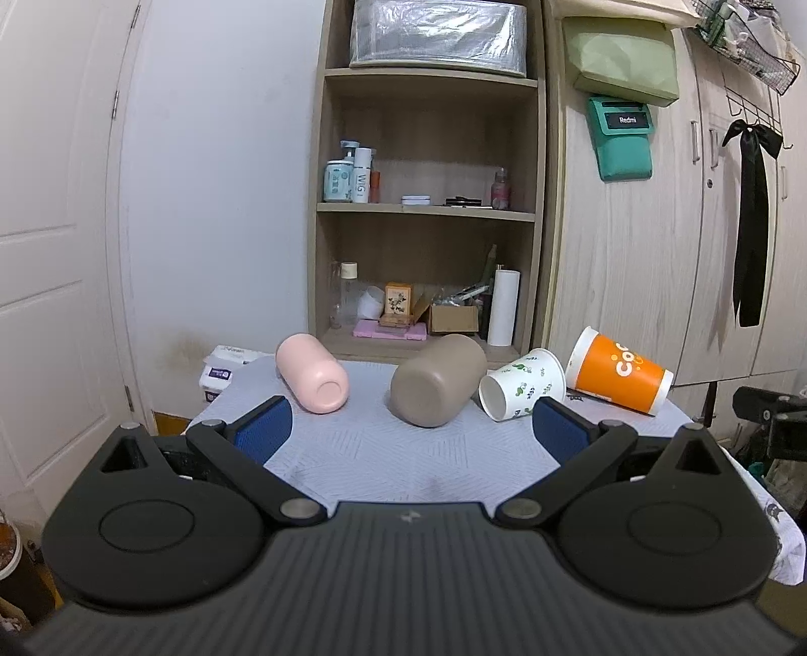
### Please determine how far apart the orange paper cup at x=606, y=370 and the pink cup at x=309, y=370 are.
About 35 centimetres.

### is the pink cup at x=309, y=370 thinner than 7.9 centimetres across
Yes.

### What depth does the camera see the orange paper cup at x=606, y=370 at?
About 42 centimetres.

